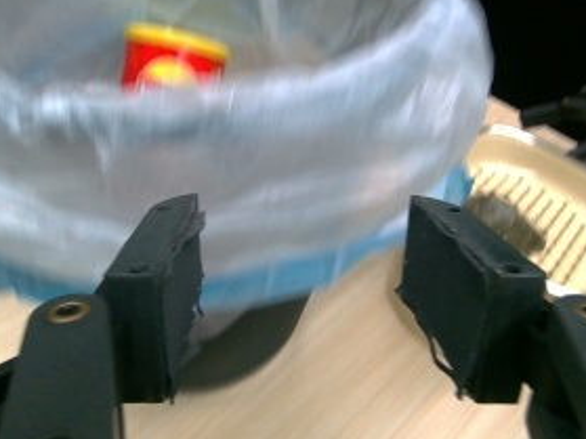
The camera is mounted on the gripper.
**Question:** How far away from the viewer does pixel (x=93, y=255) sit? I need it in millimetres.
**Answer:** Approximately 185 millimetres.

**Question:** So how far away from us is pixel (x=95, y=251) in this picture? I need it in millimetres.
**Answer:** 185 millimetres from the camera.

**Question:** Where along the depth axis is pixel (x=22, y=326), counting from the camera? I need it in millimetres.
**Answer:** Approximately 352 millimetres.

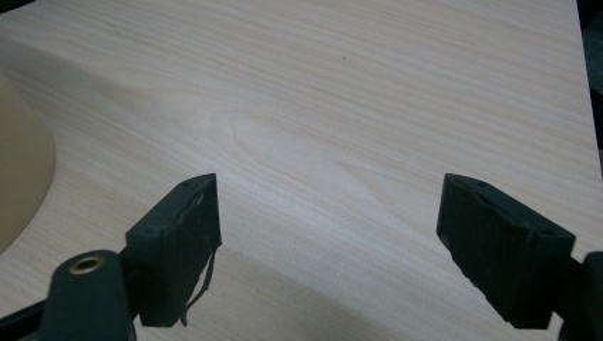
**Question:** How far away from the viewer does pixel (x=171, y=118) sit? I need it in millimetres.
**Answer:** Approximately 185 millimetres.

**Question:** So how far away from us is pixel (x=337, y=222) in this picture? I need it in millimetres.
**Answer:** 155 millimetres from the camera.

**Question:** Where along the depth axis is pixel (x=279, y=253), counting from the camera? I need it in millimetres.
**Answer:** Approximately 143 millimetres.

